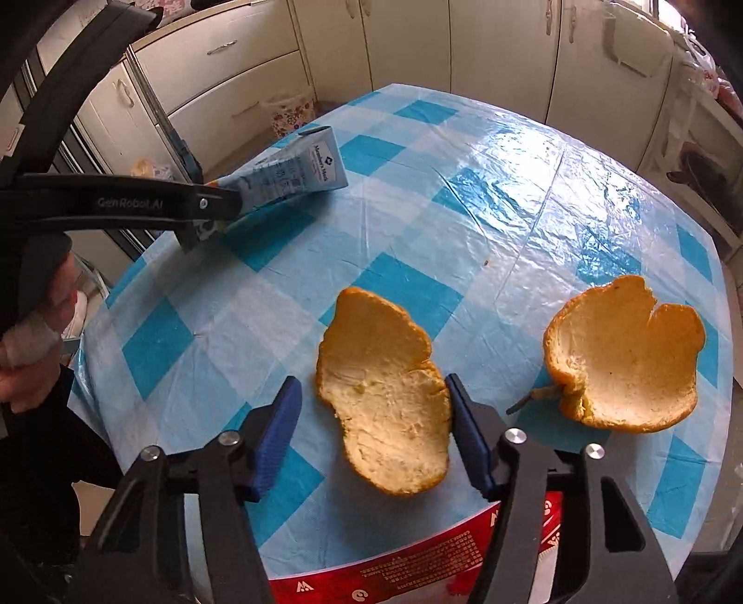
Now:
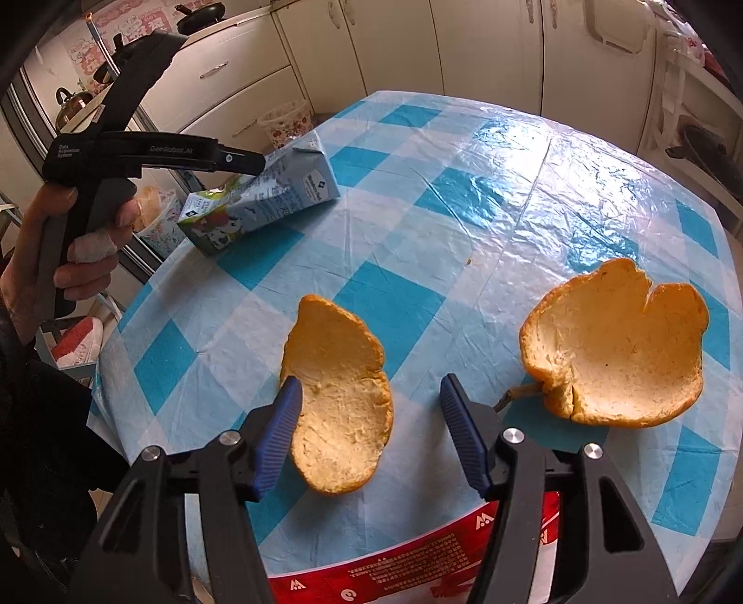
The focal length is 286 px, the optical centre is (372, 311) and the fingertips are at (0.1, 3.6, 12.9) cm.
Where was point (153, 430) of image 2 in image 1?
[141, 416]
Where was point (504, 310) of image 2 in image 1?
[520, 313]
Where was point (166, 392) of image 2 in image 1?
[157, 376]
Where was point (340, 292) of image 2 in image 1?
[356, 281]
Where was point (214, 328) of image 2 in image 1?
[214, 309]
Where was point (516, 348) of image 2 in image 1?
[531, 351]
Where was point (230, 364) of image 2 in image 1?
[231, 350]
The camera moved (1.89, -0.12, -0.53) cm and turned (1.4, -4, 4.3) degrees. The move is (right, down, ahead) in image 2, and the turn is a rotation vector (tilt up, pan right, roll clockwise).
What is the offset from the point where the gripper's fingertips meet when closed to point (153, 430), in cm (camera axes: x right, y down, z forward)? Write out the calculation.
In image 1: (141, 416)
Lens distortion: too large to triangulate
Estimated depth ≈ 13.5 cm
Right of the camera ≈ -14.5 cm
Down from the camera ≈ 7.9 cm
From the fingertips = (right, down, depth) - fingertips = (-14.5, 7.9, 13.5) - (0.1, 3.6, 12.9) = (-14.6, 4.3, 0.6) cm
Between the fingers? no
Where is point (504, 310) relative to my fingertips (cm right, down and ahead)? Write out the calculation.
In image 1: (520, 313)
Lens distortion: too large to triangulate
Estimated depth ≈ 13.4 cm
Right of the camera ≈ 6.7 cm
Down from the camera ≈ 0.0 cm
From the fingertips = (right, down, depth) - fingertips = (6.7, 0.0, 13.4) - (0.1, 3.6, 12.9) = (6.6, -3.6, 0.5) cm
Between the fingers? no
